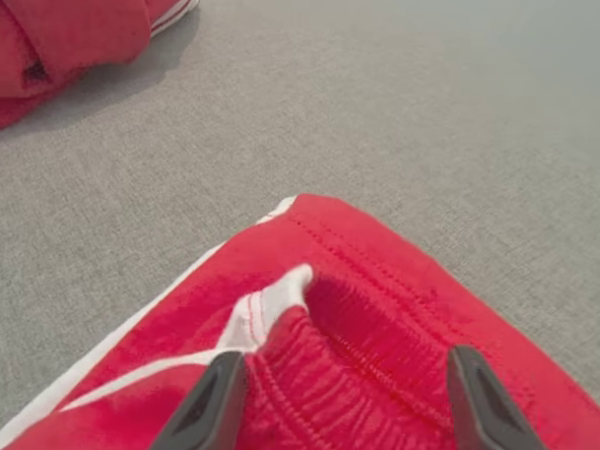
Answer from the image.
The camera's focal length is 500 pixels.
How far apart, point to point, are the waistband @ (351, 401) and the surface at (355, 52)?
About 272 mm, straight-line.
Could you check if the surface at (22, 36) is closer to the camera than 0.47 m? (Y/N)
Y
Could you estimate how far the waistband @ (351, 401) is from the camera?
The camera is 103 mm from the waistband @ (351, 401).
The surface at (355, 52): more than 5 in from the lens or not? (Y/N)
Y
